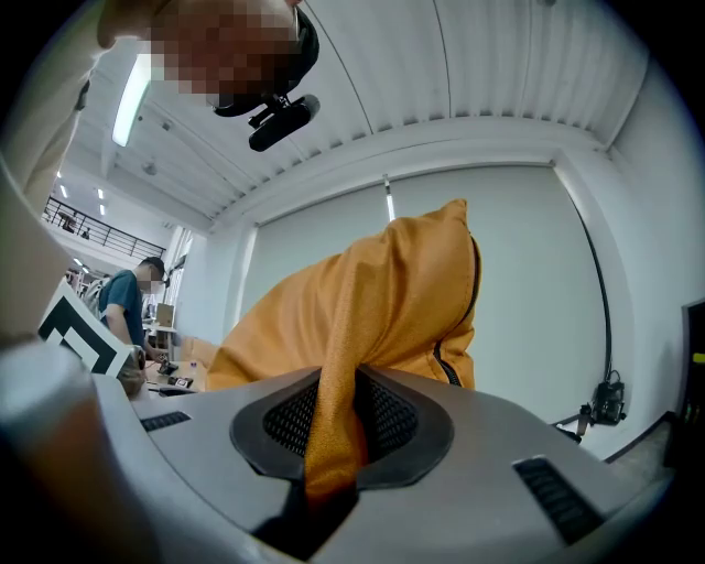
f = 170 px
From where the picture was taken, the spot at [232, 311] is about 5.1 feet away.
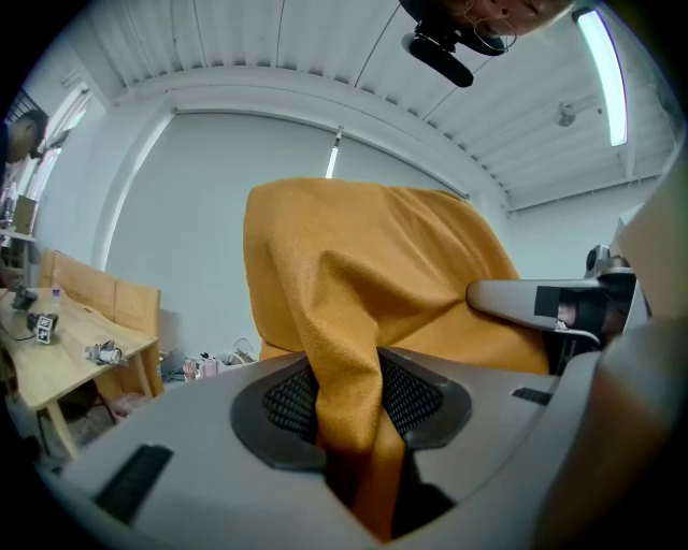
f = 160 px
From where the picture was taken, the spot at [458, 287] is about 0.4 feet away.
